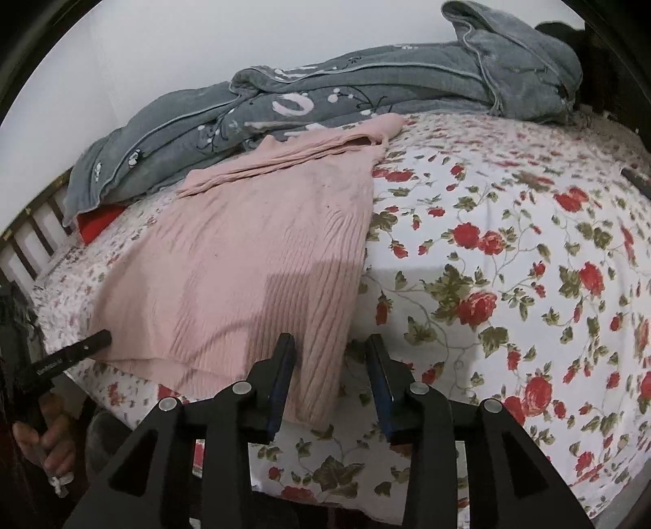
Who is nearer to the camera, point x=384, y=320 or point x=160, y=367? point x=384, y=320
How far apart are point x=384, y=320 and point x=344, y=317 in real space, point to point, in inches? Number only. 0.8
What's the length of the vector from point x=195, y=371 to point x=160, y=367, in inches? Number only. 1.7
